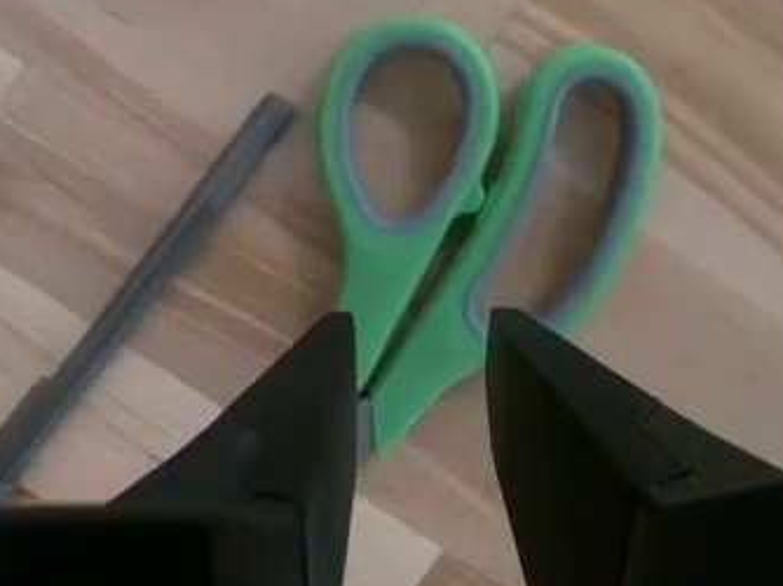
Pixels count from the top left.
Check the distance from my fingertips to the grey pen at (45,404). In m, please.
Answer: 0.112 m
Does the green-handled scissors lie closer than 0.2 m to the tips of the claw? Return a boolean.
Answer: true
